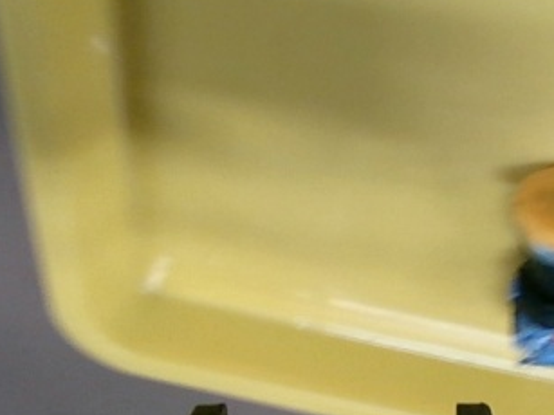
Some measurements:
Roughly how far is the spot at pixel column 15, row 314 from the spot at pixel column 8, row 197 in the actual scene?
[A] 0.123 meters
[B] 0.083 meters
B
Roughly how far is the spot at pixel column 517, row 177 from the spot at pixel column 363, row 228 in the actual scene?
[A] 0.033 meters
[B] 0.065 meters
B
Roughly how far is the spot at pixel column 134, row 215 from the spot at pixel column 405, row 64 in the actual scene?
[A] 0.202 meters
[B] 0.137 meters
B
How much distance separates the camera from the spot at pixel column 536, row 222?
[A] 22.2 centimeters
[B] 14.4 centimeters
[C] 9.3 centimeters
A
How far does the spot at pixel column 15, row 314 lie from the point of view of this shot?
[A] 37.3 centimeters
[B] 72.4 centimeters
A
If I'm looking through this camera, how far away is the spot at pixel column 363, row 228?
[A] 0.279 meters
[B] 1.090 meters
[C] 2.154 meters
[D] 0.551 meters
A
